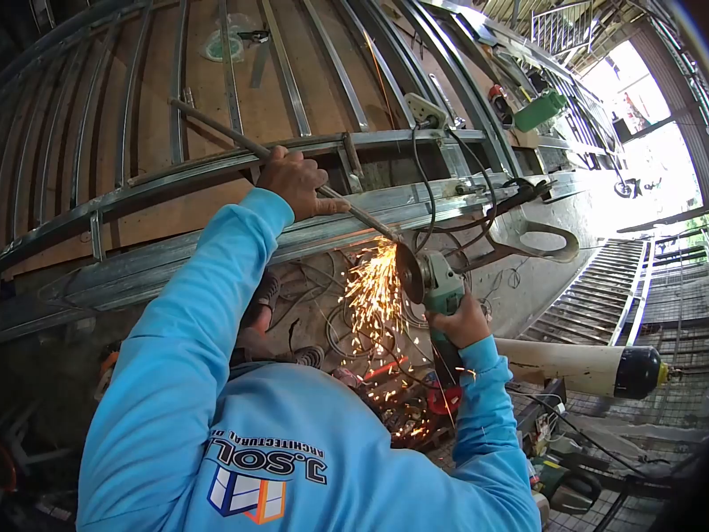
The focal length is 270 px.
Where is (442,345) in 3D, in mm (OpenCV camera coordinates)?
(159, 142, 456)

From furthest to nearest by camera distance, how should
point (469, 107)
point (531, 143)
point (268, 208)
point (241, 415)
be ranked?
point (531, 143) → point (469, 107) → point (268, 208) → point (241, 415)

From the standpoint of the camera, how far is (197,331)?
0.788 ft

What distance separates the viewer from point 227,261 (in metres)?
0.29

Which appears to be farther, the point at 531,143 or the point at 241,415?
the point at 531,143

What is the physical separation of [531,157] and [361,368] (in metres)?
1.19

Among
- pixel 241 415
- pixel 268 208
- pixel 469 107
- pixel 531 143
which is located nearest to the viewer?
pixel 241 415

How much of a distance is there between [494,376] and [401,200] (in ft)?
1.11

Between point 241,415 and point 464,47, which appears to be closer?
point 241,415

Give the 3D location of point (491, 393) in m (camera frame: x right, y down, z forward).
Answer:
(0.218, 0.202, 0.358)

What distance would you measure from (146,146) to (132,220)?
0.17 meters

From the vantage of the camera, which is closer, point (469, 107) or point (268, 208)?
point (268, 208)

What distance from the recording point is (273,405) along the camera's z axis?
0.27m

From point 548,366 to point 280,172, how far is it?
1276mm

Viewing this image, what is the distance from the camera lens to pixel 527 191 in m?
0.50

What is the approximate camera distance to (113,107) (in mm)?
329

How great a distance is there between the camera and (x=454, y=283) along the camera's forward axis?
1.375 feet

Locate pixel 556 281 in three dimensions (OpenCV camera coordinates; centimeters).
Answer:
(160.4, 13.7, 172.6)

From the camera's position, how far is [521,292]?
1.66 meters

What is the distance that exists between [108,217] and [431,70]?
3.139 ft

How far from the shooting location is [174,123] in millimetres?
359

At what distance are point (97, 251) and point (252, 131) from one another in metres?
0.39

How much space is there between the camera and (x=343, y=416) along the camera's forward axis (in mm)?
288
